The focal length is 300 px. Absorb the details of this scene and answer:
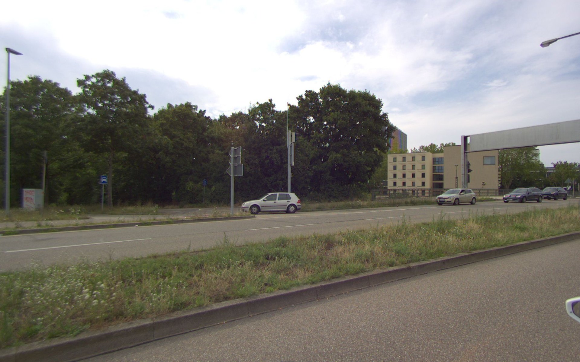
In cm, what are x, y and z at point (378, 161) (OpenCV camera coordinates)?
(932, -230, 3223)

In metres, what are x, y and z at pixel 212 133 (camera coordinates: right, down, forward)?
(-7.95, -4.78, 29.74)

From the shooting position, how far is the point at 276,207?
19.9 metres

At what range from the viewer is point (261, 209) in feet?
64.7

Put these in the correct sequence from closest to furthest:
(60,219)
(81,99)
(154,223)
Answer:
(154,223) < (60,219) < (81,99)

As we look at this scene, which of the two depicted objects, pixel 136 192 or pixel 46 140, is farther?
pixel 136 192

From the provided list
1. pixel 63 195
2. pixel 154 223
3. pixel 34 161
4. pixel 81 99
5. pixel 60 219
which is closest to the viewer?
pixel 154 223

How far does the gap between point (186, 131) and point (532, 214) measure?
29.3 meters

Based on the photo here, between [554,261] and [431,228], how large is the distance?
2.27 meters

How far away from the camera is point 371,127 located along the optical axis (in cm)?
3104

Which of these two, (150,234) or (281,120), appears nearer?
(150,234)

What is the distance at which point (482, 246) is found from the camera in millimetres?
6538

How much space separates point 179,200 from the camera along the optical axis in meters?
29.5

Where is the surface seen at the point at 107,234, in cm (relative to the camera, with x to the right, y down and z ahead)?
(-530, 142, 851)

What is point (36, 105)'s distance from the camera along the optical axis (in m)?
28.9

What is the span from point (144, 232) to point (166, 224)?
1972 millimetres

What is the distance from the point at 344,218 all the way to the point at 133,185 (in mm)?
33791

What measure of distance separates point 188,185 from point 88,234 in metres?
21.9

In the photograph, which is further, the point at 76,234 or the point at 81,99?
the point at 81,99

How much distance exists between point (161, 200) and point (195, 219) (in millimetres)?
25603

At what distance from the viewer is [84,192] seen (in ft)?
175

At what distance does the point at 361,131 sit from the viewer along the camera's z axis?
29.7 meters

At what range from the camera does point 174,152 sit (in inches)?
1205
